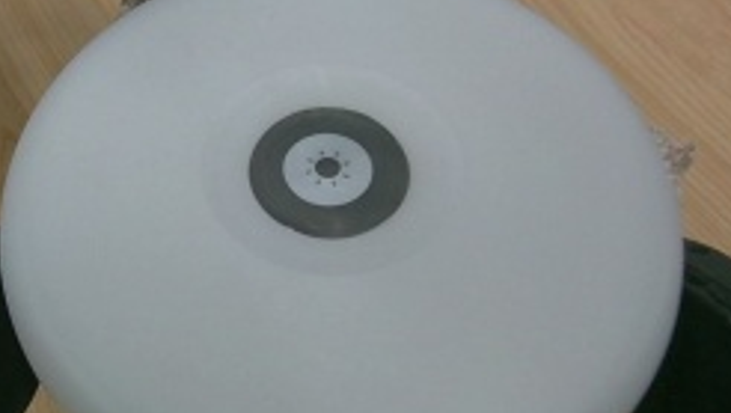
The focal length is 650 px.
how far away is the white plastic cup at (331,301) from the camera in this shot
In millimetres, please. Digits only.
60
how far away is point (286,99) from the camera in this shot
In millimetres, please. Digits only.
71
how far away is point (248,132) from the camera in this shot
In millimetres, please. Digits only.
69
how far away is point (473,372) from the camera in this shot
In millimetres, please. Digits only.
59
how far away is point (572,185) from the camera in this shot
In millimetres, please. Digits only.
70
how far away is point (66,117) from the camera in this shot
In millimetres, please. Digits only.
69
